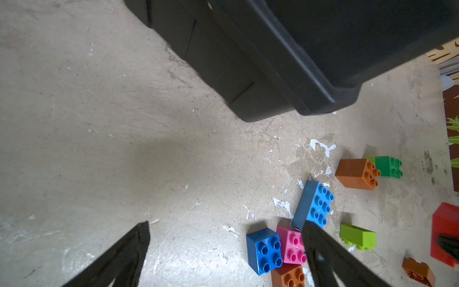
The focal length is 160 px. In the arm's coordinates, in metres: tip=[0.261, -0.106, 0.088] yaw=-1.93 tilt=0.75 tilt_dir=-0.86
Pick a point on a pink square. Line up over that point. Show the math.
Pink square: at (292, 248)
Where the gripper would land: (196, 206)
Error right in the picture ≈ 0.109 m
Error up in the picture ≈ -0.049 m
Picture right, in the arm's axes = (cos(yaw), sin(yaw)) = (cos(-1.93), sin(-1.93)) = (-0.352, -0.936)
Picture up, in the arm's axes = (-sin(yaw), cos(yaw)) = (0.936, -0.352)
Move = error right · picture right + error up · picture up = 0.109 · (-0.352, -0.936) + (-0.049) · (0.936, -0.352) = (-0.084, -0.085) m
Target = tip + move = (0.261, -0.106) + (-0.084, -0.085) = (0.177, -0.191) m
Distance to move = √((-0.084)² + (-0.085)²) = 0.120 m
Lined up before moving (within 0.02 m)? 0.120 ≥ 0.02, so no
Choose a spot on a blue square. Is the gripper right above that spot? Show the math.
Blue square: at (263, 243)
Where the gripper would land: (196, 206)
Error right in the picture ≈ 0.068 m
Error up in the picture ≈ -0.037 m
Picture right, in the arm's axes = (cos(yaw), sin(yaw)) = (cos(-1.93), sin(-1.93)) = (-0.352, -0.936)
Picture up, in the arm's axes = (-sin(yaw), cos(yaw)) = (0.936, -0.352)
Move = error right · picture right + error up · picture up = 0.068 · (-0.352, -0.936) + (-0.037) · (0.936, -0.352) = (-0.059, -0.051) m
Target = tip + move = (0.261, -0.106) + (-0.059, -0.051) = (0.202, -0.157) m
Distance to move = √((-0.059)² + (-0.051)²) = 0.078 m
Lined up (within 0.02 m)? 0.078 ≥ 0.02, so no
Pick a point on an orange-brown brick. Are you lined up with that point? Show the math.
Orange-brown brick: at (357, 173)
Where the gripper would land: (196, 206)
Error right in the picture ≈ 0.227 m
Error up in the picture ≈ 0.030 m
Picture right, in the arm's axes = (cos(yaw), sin(yaw)) = (cos(-1.93), sin(-1.93)) = (-0.352, -0.936)
Picture up, in the arm's axes = (-sin(yaw), cos(yaw)) = (0.936, -0.352)
Move = error right · picture right + error up · picture up = 0.227 · (-0.352, -0.936) + 0.030 · (0.936, -0.352) = (-0.052, -0.223) m
Target = tip + move = (0.261, -0.106) + (-0.052, -0.223) = (0.209, -0.329) m
Distance to move = √((-0.052)² + (-0.223)²) = 0.229 m
Lined up (within 0.02 m)? 0.229 ≥ 0.02, so no
